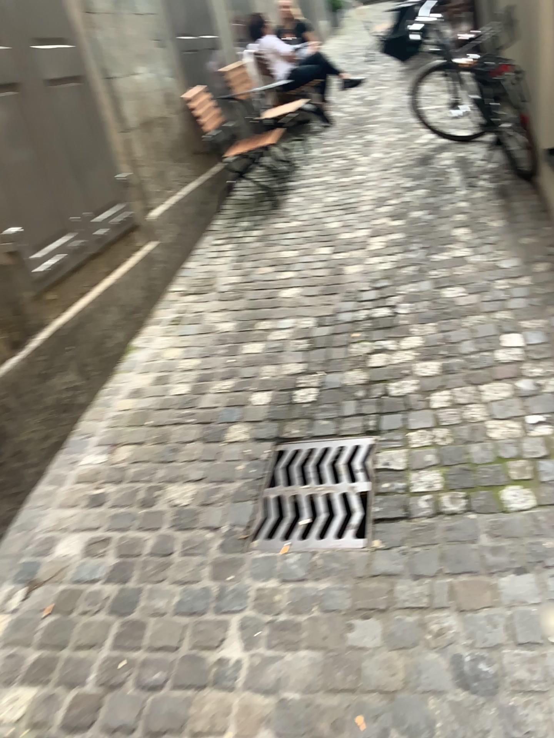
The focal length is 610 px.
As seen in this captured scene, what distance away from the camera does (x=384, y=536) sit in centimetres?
181

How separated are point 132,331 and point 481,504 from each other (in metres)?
2.00

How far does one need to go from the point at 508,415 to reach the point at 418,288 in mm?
1127

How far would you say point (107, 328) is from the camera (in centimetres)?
291

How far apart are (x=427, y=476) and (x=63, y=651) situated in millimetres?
1192

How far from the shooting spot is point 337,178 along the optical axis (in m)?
4.93

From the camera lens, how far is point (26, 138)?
251 cm

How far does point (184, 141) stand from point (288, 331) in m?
2.01

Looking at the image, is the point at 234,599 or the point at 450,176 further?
the point at 450,176

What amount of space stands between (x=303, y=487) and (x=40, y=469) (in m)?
1.02

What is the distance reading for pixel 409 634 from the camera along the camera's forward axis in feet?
4.97

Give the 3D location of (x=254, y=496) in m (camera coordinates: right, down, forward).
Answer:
(-0.07, 0.46, 2.11)

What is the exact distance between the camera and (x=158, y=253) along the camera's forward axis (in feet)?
11.7

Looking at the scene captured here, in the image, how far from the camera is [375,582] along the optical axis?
5.50ft

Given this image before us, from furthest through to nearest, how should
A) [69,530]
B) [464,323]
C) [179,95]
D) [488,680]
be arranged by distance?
[179,95] → [464,323] → [69,530] → [488,680]

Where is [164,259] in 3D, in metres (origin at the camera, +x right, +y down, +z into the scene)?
(-0.66, -0.60, 3.63)

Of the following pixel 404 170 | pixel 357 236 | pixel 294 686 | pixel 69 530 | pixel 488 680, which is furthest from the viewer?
pixel 404 170

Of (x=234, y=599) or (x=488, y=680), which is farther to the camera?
(x=234, y=599)

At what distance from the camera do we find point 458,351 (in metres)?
2.50

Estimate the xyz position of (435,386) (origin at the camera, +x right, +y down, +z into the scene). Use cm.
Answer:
(61, 10, 235)

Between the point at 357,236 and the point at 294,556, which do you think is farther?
the point at 357,236

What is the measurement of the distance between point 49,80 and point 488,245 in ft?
7.48

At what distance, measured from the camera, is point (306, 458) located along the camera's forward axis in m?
2.22
